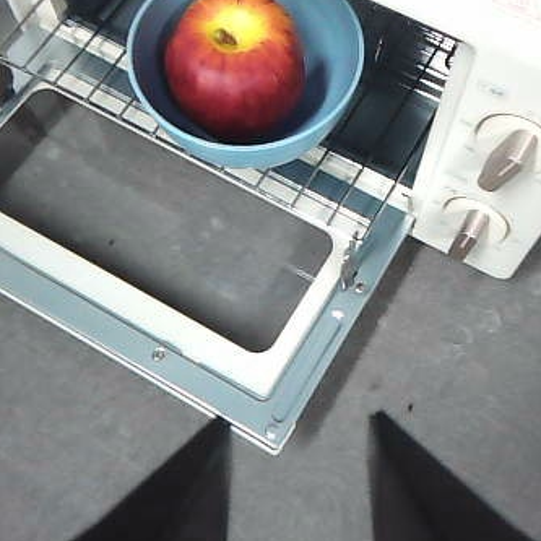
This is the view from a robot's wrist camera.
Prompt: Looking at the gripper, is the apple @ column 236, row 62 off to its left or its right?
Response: left

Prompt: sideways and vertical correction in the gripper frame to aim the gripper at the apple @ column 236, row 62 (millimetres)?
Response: left 30 millimetres, up 33 millimetres

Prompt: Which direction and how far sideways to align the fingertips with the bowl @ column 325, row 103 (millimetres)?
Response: right 15 millimetres

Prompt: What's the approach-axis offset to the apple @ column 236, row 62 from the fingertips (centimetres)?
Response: 26.9 centimetres

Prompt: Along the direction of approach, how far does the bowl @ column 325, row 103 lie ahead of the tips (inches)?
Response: 11.4 inches

